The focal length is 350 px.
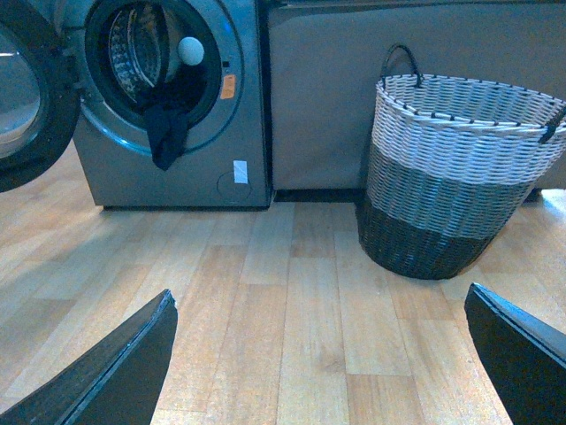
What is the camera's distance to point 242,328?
79.1 cm

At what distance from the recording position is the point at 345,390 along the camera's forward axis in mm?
655

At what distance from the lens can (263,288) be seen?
0.904m

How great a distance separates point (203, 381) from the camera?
0.674 m

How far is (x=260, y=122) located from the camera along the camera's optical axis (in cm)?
104.7

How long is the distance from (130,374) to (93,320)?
2.856ft

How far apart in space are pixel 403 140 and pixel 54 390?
0.781 m

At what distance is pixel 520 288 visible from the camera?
2.880 ft

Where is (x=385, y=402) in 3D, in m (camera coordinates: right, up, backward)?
(0.184, -0.335, -0.631)

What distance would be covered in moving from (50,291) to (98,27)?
70.9 centimetres

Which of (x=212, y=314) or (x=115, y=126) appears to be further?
(x=115, y=126)

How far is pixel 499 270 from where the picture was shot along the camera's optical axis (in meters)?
0.935

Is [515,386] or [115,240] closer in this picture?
[515,386]

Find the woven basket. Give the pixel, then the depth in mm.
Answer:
(452, 177), 786 mm

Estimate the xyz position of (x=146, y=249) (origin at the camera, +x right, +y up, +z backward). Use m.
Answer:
(-0.410, -0.097, -1.053)

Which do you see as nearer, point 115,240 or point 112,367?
point 112,367

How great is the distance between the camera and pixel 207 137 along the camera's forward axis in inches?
42.36

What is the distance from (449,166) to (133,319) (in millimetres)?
809
